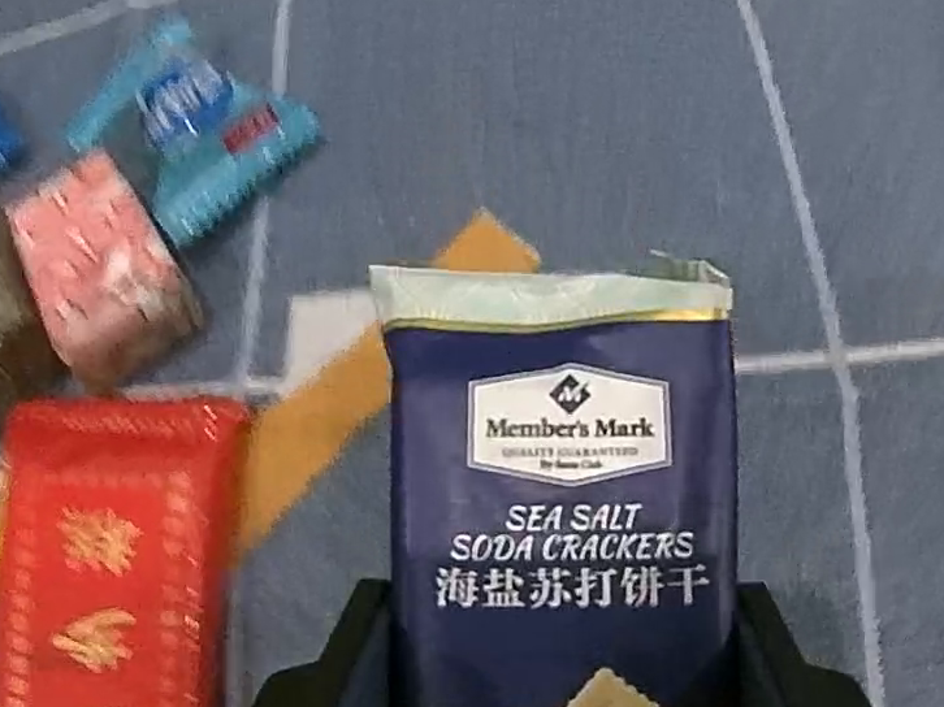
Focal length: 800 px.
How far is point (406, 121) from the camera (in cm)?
18.4
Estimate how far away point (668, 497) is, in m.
0.113
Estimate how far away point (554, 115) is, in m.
0.184
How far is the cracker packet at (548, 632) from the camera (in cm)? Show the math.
True span ≈ 4.8 cm
Edge pixels: (396, 637), (733, 628)
Apparent span = √((733 - 396)² + (637 - 628)²) = 337 px
Depth = focal length · true span / apparent span = 800 · 4.8 / 337 = 11.4 cm
